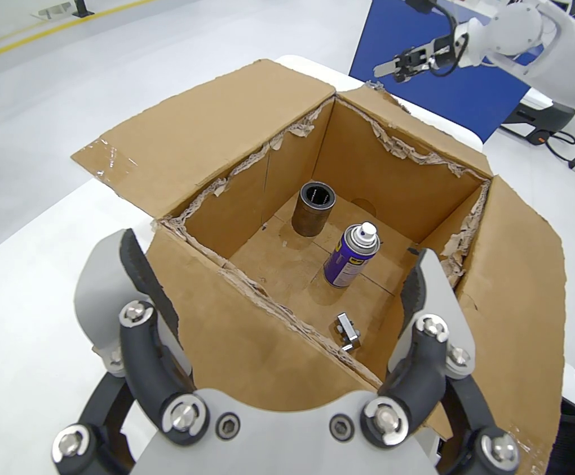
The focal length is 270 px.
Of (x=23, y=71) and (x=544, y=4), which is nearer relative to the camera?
(x=544, y=4)

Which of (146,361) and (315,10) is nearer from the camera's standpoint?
(146,361)

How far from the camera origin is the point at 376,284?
0.39m

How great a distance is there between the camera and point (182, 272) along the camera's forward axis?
20.1 centimetres

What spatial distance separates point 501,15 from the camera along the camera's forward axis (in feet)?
1.32

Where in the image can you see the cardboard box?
[401, 189]

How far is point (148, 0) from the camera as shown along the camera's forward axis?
2.56 meters

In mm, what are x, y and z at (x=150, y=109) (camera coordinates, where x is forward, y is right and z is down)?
(273, -143, -133)

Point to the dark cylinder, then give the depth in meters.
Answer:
(313, 209), 0.361 meters

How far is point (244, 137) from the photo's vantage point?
0.28m

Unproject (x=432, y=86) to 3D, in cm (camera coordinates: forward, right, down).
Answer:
(101.0, 55.3, -57.7)

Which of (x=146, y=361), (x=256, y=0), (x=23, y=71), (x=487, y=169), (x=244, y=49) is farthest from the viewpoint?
(x=256, y=0)

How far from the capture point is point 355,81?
0.75 metres

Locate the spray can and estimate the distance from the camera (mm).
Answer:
[351, 256], 315 mm

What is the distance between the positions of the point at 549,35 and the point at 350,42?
111.63 inches

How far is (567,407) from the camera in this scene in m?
0.32

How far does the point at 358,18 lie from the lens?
3.08m

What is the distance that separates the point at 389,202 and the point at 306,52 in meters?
2.53

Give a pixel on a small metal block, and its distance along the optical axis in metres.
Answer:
[349,330], 0.325 metres

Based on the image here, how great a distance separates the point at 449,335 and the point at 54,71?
8.372 ft

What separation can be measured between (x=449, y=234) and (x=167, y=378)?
336mm
